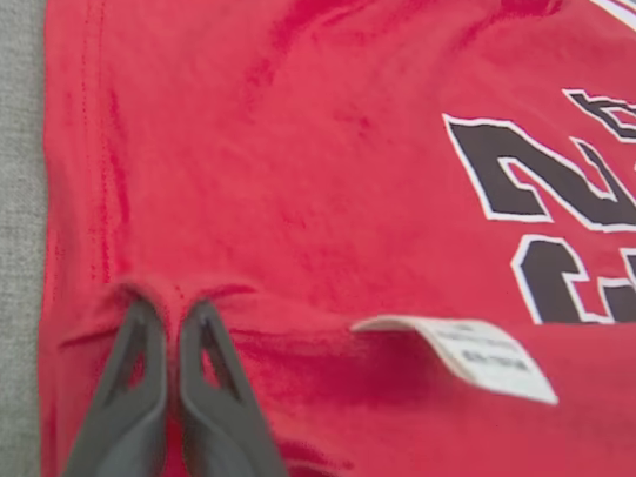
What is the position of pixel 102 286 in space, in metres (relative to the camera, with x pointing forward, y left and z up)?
(0.116, 0.045, -0.010)

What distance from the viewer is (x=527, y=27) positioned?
278 mm

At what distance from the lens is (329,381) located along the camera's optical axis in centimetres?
13.8

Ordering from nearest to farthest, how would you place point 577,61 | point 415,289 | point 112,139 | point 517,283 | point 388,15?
point 112,139, point 415,289, point 517,283, point 388,15, point 577,61

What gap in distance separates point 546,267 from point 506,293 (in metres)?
0.023

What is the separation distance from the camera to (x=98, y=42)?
16.4 cm

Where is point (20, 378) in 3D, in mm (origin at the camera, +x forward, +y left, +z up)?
(107, 60, -29)

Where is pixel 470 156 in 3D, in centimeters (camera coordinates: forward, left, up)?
(21.8, -5.1, 2.8)

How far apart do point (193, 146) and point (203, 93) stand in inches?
0.84

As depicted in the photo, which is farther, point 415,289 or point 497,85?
point 497,85

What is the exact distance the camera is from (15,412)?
10.4 centimetres

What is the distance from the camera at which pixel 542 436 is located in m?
0.163

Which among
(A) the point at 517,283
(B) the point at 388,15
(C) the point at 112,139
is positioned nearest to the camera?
(C) the point at 112,139

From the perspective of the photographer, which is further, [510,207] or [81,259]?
[510,207]

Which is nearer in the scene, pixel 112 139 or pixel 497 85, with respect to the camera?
pixel 112 139

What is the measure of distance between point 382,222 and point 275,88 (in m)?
0.056

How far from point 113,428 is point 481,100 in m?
0.206

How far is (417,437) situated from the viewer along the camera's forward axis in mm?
146

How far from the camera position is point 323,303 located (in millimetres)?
154

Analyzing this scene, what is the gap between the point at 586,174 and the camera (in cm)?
24.6

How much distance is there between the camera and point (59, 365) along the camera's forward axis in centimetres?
10.8

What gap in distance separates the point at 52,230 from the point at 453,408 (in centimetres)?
10.7

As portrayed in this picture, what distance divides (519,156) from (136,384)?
188 millimetres
